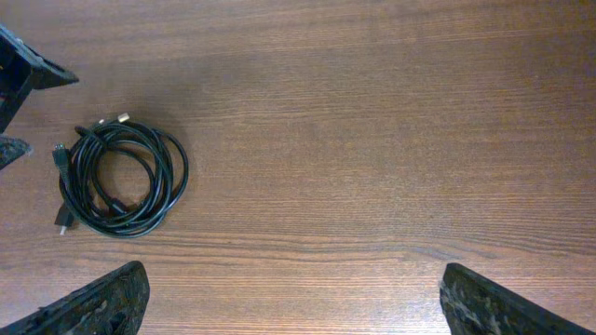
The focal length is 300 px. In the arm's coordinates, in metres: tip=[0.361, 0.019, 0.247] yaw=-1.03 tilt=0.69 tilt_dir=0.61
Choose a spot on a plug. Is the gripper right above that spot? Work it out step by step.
Plug: at (65, 218)
Going straight down, the gripper lands at: (309, 256)
Offset right in the image ≈ -0.295 m
Offset up in the image ≈ 0.043 m
Image right, in the arm's axes = (cos(yaw), sin(yaw)) = (cos(-1.03), sin(-1.03)) = (0.515, -0.857)
Image up, in the arm's axes = (-sin(yaw), cos(yaw)) = (0.857, 0.515)
Move = offset right × image right + offset up × image up = -0.295 × (0.515, -0.857) + 0.043 × (0.857, 0.515) = (-0.115, 0.275) m
New position = tip + move = (0.361, 0.019) + (-0.115, 0.275) = (0.246, 0.294) m
Distance to move = √((-0.115)² + 0.275²) = 0.298 m
Lined up (within 0.02 m)? 0.298 ≥ 0.02, so no
